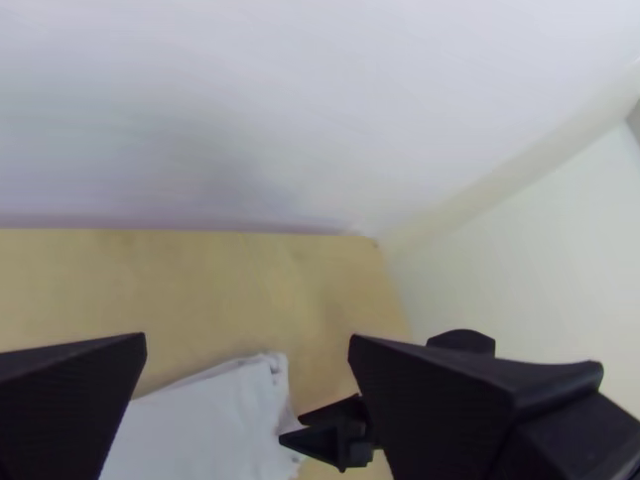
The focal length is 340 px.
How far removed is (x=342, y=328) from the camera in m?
0.58

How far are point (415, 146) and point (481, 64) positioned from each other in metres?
0.21

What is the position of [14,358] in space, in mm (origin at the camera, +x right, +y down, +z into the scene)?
(-60, 24, 45)

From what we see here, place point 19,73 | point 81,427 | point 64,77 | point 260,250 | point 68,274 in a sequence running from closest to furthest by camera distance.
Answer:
1. point 81,427
2. point 19,73
3. point 64,77
4. point 68,274
5. point 260,250

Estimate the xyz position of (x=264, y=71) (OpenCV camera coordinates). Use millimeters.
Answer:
(-54, -187, 345)

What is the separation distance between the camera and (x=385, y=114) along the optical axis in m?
0.51

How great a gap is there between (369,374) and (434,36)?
438mm

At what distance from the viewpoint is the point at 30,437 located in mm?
37

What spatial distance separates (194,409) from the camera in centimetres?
31.3

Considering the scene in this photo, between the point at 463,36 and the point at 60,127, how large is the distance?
523mm

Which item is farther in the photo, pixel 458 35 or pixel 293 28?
pixel 458 35

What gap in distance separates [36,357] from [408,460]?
9.1 centimetres

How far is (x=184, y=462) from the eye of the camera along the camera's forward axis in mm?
270

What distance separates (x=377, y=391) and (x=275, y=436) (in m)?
0.34

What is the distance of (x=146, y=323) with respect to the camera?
0.33m

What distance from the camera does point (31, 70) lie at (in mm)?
195

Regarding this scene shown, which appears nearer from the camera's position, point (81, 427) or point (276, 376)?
point (81, 427)

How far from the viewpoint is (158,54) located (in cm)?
26.1

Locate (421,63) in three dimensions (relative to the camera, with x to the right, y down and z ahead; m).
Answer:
(0.154, -0.245, 0.426)

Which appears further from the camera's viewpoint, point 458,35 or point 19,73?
point 458,35

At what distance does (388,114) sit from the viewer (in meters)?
0.51

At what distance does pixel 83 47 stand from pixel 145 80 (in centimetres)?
7.8

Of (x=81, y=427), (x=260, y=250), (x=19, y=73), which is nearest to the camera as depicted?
(x=81, y=427)
